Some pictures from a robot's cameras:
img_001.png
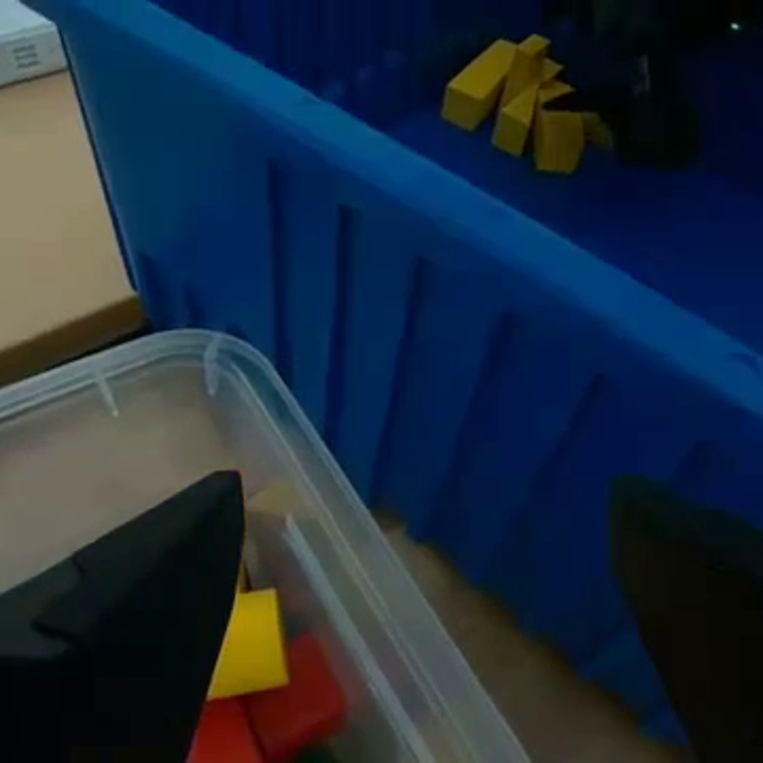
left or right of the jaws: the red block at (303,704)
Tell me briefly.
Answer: Left, that's it.
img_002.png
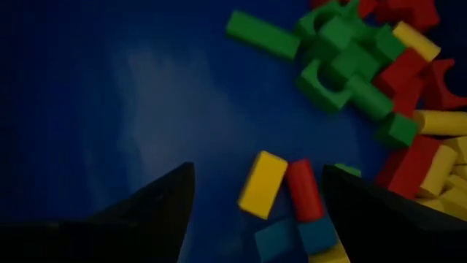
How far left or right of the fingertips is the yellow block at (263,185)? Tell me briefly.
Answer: Close to 1.6 cm right.
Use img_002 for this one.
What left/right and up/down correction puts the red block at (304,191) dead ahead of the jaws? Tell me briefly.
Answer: I'd say 5.7 cm right and 8.2 cm down.
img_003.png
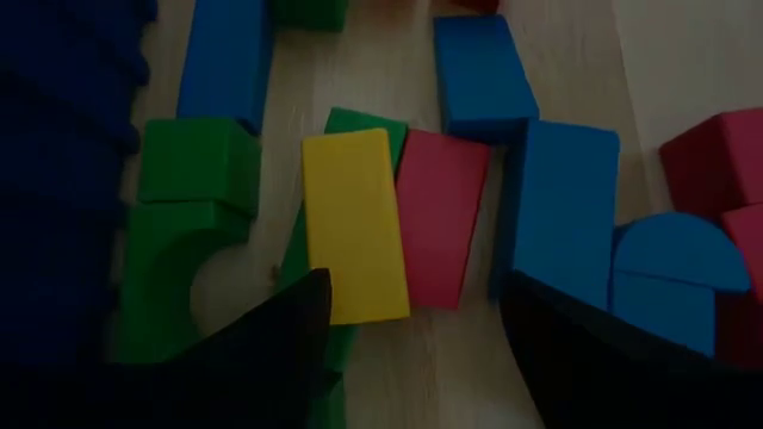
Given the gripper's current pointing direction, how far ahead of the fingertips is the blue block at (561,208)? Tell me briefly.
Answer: The blue block at (561,208) is 1.6 cm ahead.
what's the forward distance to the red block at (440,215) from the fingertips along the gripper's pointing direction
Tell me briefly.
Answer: About 3.0 cm, forward only.
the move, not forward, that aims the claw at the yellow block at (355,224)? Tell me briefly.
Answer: Slide 1.9 cm left and 1.2 cm up.
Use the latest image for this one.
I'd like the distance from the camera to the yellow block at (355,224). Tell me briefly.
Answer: It's about 12.2 cm away.
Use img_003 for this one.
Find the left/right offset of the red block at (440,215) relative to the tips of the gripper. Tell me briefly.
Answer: I'd say 0.9 cm right.
